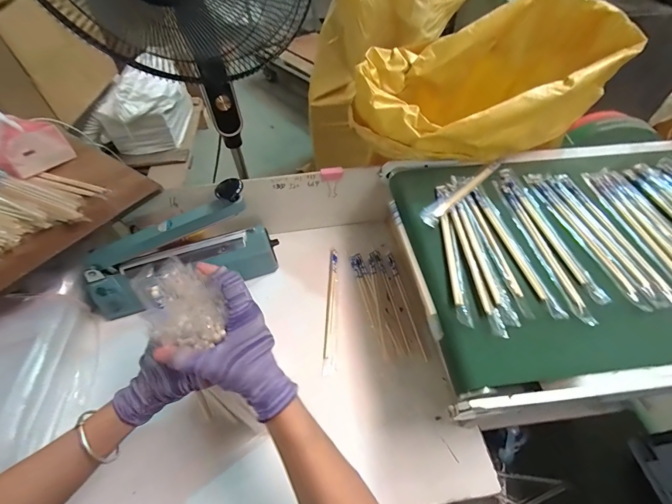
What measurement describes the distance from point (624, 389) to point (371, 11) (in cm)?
119.5

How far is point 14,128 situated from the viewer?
53.6 centimetres

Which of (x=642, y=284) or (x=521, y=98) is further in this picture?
(x=521, y=98)

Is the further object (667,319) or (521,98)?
(521,98)

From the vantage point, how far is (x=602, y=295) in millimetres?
421

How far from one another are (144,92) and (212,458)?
1351 millimetres

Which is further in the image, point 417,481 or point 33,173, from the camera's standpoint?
point 33,173

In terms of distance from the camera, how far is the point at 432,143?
584mm

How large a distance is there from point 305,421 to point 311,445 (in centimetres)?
2.1

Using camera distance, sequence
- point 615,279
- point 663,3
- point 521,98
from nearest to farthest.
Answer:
point 615,279
point 521,98
point 663,3

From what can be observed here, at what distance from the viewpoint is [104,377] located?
532 mm

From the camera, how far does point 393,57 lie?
669 mm

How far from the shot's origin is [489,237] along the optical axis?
0.49m

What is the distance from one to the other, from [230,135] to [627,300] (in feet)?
2.52

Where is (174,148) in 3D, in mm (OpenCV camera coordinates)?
(-705, -450, 1428)

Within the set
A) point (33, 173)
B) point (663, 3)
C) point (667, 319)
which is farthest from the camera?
point (663, 3)

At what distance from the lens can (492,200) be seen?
535 millimetres

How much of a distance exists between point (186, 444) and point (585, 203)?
0.71m

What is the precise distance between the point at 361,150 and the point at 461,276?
1.09m

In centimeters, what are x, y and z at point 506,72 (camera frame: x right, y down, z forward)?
(37.1, -39.2, 71.6)

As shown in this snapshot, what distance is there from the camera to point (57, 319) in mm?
509

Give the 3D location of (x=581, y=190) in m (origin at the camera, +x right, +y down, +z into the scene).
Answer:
(0.410, -0.103, 0.548)

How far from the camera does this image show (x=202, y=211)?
1.722ft
